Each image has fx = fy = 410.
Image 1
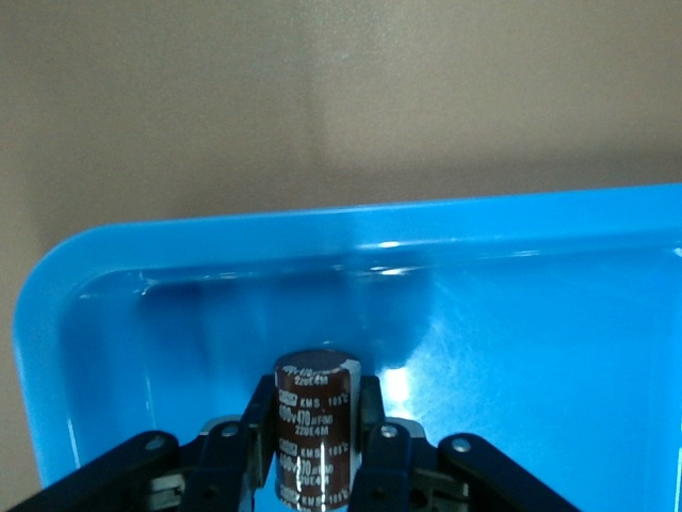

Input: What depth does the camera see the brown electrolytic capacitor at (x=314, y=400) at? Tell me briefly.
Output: Around 128mm.
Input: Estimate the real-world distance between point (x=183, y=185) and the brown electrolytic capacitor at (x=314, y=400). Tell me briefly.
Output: roughly 88mm
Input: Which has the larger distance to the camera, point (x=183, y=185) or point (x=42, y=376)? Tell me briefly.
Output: It's point (x=183, y=185).
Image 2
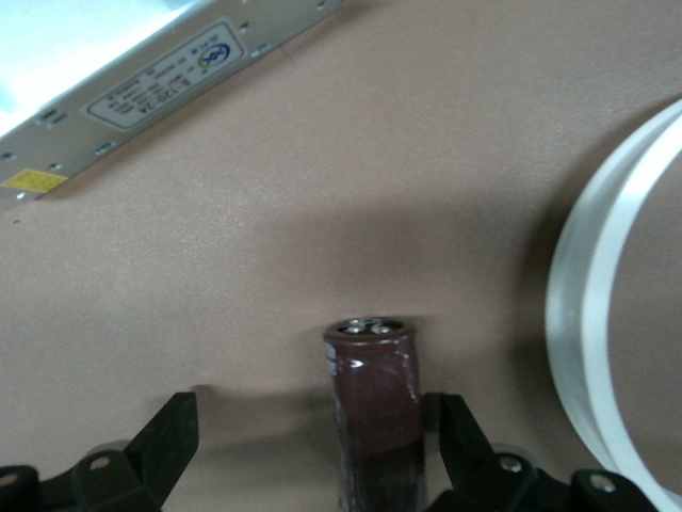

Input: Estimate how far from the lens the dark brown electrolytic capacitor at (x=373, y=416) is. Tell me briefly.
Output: I'd estimate 125mm.
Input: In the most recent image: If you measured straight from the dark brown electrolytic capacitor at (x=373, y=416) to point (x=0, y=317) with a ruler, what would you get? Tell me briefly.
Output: roughly 141mm
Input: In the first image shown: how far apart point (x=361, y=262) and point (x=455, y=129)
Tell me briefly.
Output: Somewhere around 59mm.
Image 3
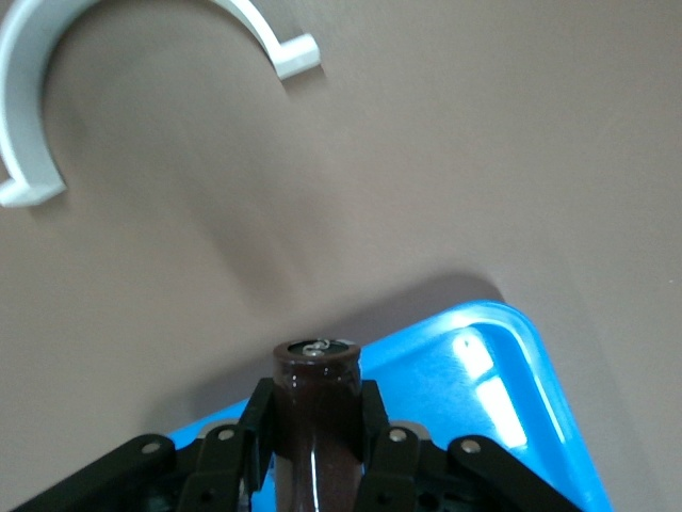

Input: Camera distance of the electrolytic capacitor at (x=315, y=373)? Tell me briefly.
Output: That's 126mm.
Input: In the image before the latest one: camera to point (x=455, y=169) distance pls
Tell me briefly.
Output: Somewhere near 143mm.
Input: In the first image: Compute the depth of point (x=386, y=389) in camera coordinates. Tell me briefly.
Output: The camera is 162mm from point (x=386, y=389).
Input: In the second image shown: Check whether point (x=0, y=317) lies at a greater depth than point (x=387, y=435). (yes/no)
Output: yes
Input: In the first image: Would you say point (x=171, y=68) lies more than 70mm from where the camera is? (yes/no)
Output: yes
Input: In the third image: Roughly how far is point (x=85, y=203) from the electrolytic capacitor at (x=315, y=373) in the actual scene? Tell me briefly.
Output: I'd say 213mm.
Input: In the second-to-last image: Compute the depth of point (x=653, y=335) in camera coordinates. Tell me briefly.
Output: Around 144mm.
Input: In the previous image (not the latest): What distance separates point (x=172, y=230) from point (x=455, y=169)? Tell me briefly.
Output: ~103mm
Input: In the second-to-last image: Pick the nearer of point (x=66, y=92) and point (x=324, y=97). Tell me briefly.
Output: Point (x=66, y=92) is closer to the camera.
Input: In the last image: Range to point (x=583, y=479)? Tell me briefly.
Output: Around 252mm.
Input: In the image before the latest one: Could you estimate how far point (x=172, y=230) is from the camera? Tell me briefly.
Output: It's about 148mm away.
